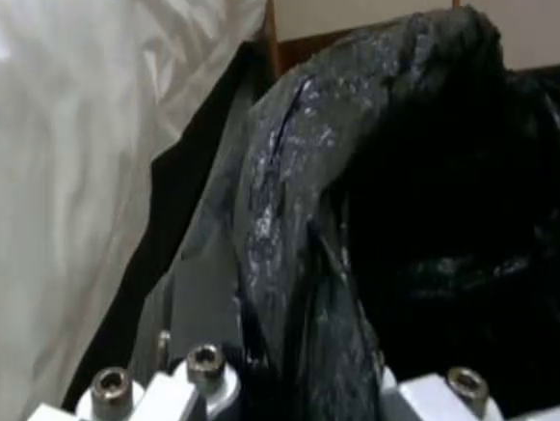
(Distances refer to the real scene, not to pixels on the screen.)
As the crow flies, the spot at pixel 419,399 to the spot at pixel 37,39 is 33 cm.
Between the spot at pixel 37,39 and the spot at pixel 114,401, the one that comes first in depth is the spot at pixel 114,401.
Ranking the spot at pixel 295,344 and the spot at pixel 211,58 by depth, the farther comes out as the spot at pixel 211,58.
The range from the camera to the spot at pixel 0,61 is 29 cm.
